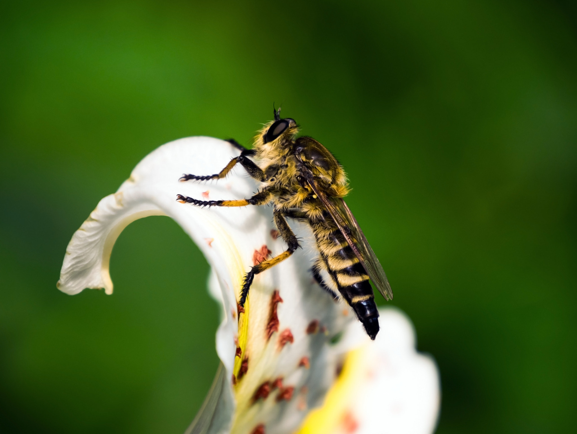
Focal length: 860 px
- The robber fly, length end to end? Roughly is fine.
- 2 cm.
